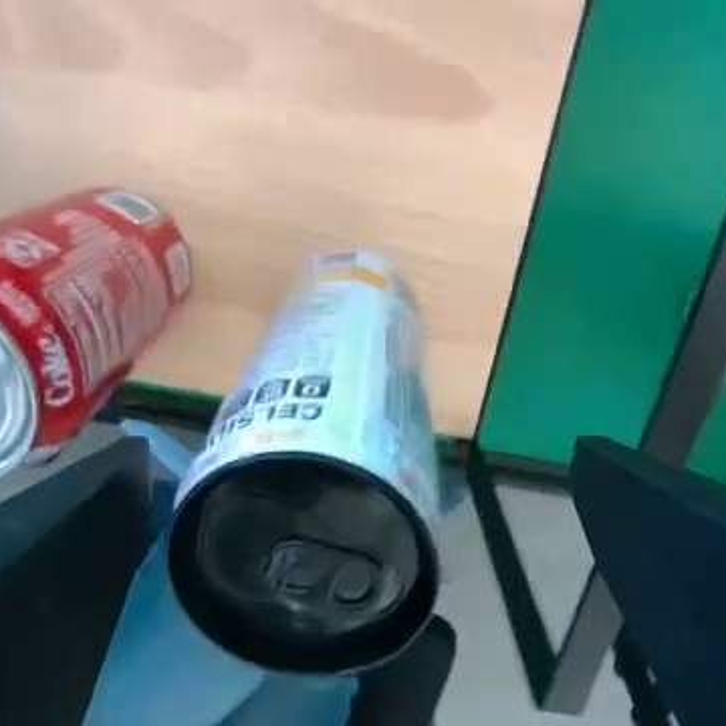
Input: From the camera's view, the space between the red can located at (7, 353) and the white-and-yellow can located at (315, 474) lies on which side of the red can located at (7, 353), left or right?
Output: right
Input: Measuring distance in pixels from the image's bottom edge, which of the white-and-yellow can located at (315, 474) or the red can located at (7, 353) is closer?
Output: the white-and-yellow can
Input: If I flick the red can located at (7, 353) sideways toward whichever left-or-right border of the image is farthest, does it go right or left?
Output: right
